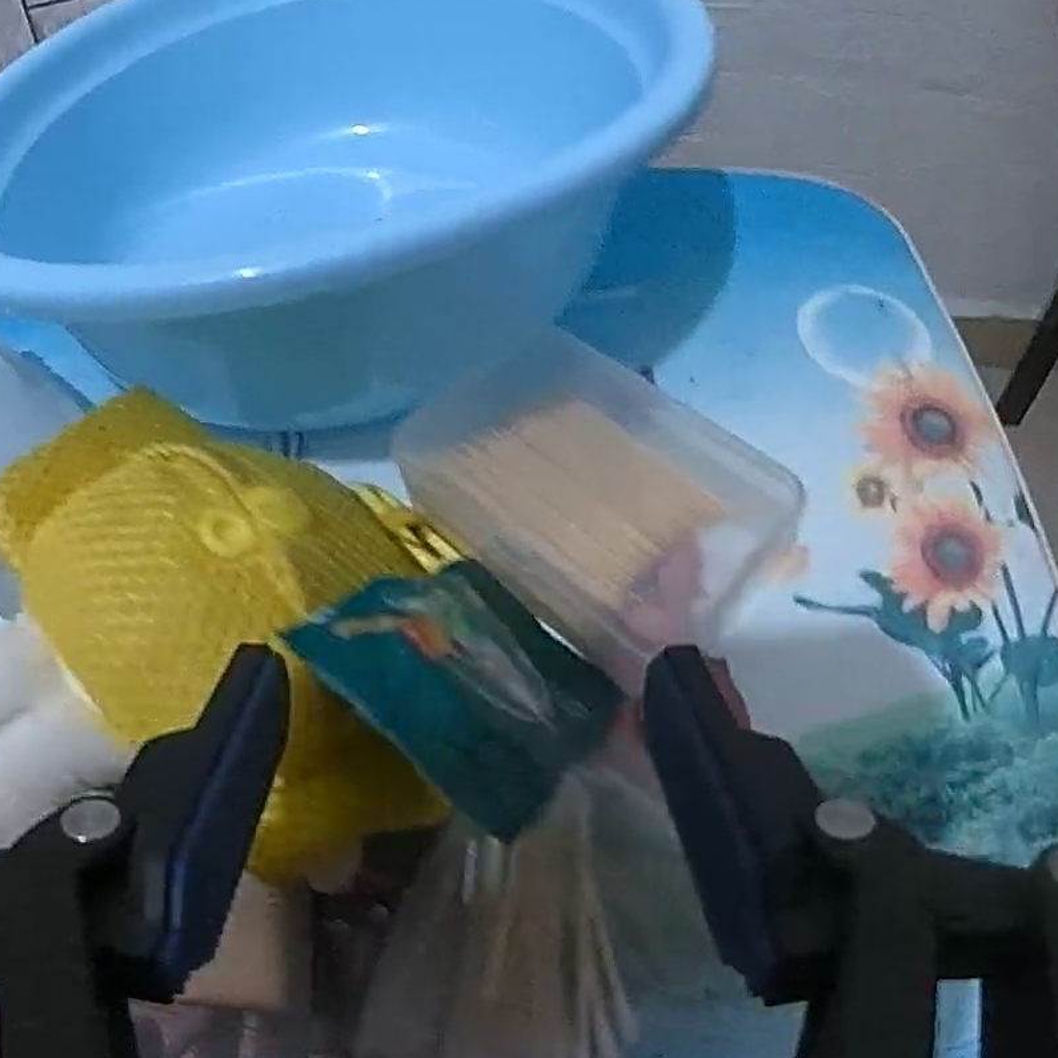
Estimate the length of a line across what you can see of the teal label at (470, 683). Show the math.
True size ≈ 4.9 cm
Edges: (369, 585), (564, 774)
Size in the image = √((564 - 369)² + (774 - 585)²) = 272 px
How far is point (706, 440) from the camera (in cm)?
22.5
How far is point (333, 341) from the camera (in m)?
0.196
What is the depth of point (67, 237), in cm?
26.7
